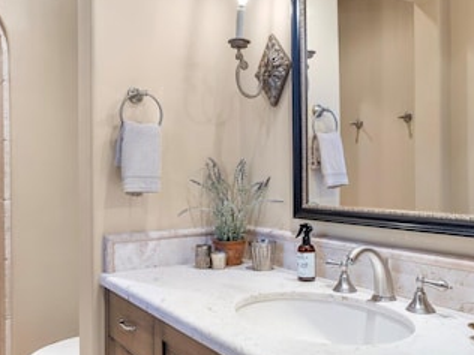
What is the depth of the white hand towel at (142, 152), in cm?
157.7
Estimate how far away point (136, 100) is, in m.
1.647
